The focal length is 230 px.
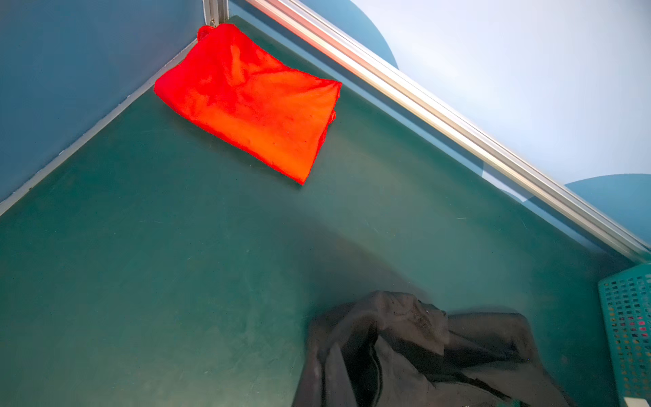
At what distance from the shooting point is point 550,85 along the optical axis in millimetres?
372

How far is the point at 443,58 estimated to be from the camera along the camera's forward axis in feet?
1.297

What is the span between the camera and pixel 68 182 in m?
0.262

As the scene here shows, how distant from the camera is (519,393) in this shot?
11.86 inches

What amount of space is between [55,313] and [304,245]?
26.2cm

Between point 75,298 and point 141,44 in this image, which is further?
point 141,44

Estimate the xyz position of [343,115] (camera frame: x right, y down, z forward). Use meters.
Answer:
(0.041, -0.171, 0.435)

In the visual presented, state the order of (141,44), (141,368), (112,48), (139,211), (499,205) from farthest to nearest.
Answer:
(499,205)
(141,44)
(112,48)
(139,211)
(141,368)

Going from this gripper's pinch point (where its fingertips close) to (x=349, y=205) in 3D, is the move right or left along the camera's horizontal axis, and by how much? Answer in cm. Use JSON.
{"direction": "right", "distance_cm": 4.5}

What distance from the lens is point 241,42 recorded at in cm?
36.5

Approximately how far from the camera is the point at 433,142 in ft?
1.605

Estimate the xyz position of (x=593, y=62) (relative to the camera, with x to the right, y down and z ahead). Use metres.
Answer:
(0.396, -0.204, 0.333)

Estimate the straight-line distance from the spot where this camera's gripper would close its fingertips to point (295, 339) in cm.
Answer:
21.4

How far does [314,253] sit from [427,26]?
0.385m

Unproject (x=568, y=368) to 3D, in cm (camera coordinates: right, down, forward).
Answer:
(44.3, 26.2, 40.7)

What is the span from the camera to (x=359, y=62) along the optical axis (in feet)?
1.295

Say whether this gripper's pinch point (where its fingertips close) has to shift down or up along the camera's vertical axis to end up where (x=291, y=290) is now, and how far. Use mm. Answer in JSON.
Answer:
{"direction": "down", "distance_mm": 46}

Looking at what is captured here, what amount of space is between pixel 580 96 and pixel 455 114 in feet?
0.591

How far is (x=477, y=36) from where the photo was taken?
1.167 feet

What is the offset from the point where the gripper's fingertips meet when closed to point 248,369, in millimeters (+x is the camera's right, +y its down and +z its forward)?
(-83, 116, 162)

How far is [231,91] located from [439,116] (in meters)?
0.359

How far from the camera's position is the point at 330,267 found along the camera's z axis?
326 mm

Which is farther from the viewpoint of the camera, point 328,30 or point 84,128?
point 328,30

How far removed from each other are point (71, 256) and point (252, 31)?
43.6 centimetres

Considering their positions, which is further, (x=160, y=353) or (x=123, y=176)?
(x=123, y=176)

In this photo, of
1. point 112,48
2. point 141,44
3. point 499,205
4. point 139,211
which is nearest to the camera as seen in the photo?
point 139,211

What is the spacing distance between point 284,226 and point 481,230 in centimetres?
39.2
